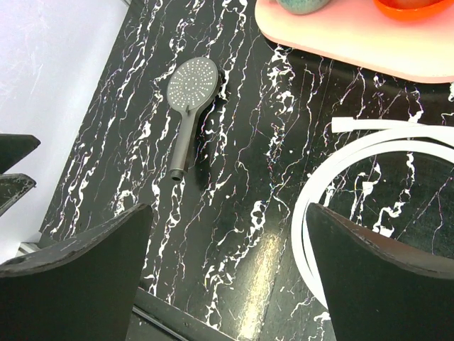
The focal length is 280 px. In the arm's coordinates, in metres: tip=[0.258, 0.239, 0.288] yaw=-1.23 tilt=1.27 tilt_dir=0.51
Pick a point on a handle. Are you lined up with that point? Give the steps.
Handle: at (188, 126)
Spot straight below the gripper: (324, 250)
Offset right in the image ≈ -0.208 m
Offset up in the image ≈ 0.227 m
Image right, in the arm's axes = (cos(yaw), sin(yaw)) = (cos(-1.23), sin(-1.23)) = (0.334, -0.942)
Image up, in the arm's axes = (-sin(yaw), cos(yaw)) = (0.942, 0.334)
Move = offset right × image right + offset up × image up = -0.208 × (0.334, -0.942) + 0.227 × (0.942, 0.334) = (0.144, 0.272) m
New position = tip + move = (0.258, 0.239) + (0.144, 0.272) = (0.402, 0.511) m
Length of the move = √(0.144² + 0.272²) = 0.308 m
Lined up (within 0.02 m)? 0.308 ≥ 0.02, so no
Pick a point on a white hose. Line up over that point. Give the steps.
White hose: at (380, 142)
Spot straight below the gripper: (324, 250)
Offset right in the image ≈ 0.091 m
Offset up in the image ≈ 0.131 m
Image right, in the arm's axes = (cos(yaw), sin(yaw)) = (cos(-1.23), sin(-1.23)) = (0.334, -0.942)
Image up, in the arm's axes = (-sin(yaw), cos(yaw)) = (0.942, 0.334)
Move = offset right × image right + offset up × image up = 0.091 × (0.334, -0.942) + 0.131 × (0.942, 0.334) = (0.154, -0.042) m
New position = tip + move = (0.258, 0.239) + (0.154, -0.042) = (0.412, 0.197) m
Length of the move = √(0.154² + (-0.042)²) = 0.160 m
Already lined up (within 0.02 m)? 0.160 ≥ 0.02, so no
